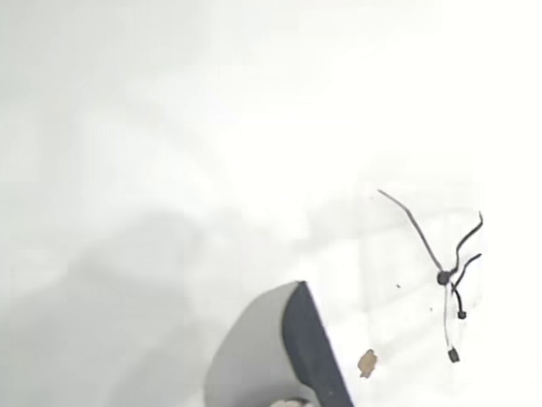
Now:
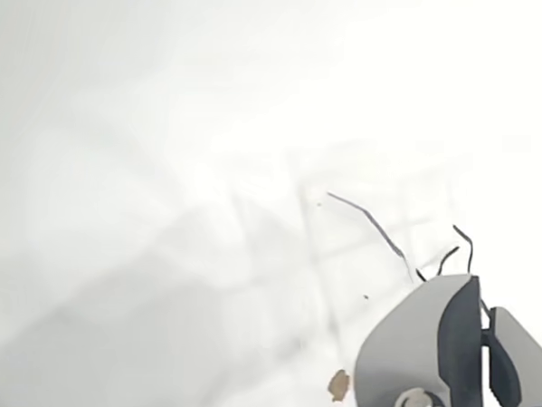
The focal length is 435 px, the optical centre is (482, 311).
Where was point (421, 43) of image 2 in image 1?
[468, 66]
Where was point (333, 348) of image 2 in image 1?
[364, 329]
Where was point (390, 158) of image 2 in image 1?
[431, 164]
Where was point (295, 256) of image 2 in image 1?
[342, 239]
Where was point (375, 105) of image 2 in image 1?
[423, 116]
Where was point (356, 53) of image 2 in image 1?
[413, 70]
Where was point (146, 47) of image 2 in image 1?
[249, 46]
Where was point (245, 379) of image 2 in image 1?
hidden
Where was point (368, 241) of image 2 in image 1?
[404, 236]
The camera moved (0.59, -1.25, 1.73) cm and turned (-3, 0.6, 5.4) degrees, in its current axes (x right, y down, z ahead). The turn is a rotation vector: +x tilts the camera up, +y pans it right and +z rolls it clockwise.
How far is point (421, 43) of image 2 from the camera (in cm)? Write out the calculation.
Same point in image 1: (468, 66)
Lens distortion: too large to triangulate
Depth ≈ 18.4 cm
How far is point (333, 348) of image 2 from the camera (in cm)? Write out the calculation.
Same point in image 1: (364, 329)
Lens distortion: small
With the camera's turn undone = (364, 329) rotated by (3, -0.6, -5.4) degrees = (360, 318)
Disparity in y = 318 - 348 = -30 px
Pixels from centre = 318 - 311 = 7 px
Depth = (focal length × move down - pixels from centre × move ahead) / disparity = (435 × (-1.25) - 7 × 1.73) / (-30) = (-543.75 - 12.11) / (-30) = -555.86 / (-30) = 18.5 cm
